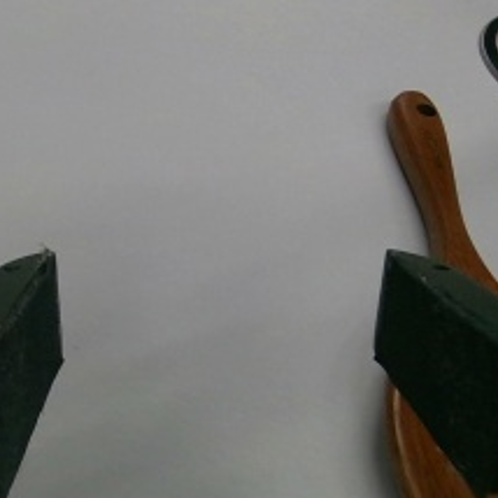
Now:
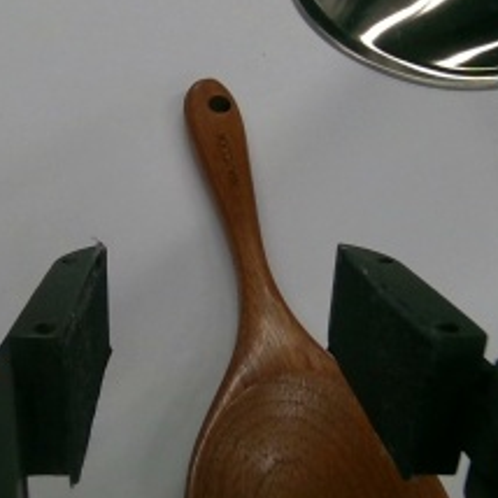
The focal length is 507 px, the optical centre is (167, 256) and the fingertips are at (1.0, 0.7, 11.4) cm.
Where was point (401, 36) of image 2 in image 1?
out of view
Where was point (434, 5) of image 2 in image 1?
out of view
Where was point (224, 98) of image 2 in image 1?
[430, 107]
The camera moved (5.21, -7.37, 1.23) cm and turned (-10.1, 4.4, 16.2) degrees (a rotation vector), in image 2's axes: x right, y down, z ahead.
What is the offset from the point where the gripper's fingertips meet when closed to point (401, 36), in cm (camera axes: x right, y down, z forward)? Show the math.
Same point in image 1: out of view, so can't triangulate
Depth ~ 24.4 cm
Right of the camera = (x - centre x) * depth / focal length = (401 - 167) * 24.4 / 507 = 11.3 cm
Down from the camera = (y - centre y) * depth / focal length = (36 - 256) * 24.4 / 507 = -10.6 cm
From the fingertips = (right, down, depth) - fingertips = (11.3, -10.6, 24.4) - (1.0, 0.7, 11.4) = (10.3, -11.3, 13.0) cm
If I closed now, would that point be between the fingertips? no
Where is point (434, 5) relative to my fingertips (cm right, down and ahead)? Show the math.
Same point in image 1: out of view, so can't triangulate
Depth ~ 25.2 cm
Right of the camera ~ 13.4 cm
Down from the camera ~ -12.6 cm
From the fingertips = (right, down, depth) - fingertips = (13.4, -12.6, 25.2) - (1.0, 0.7, 11.4) = (12.4, -13.3, 13.8) cm
If I closed now, would that point be between the fingertips? no
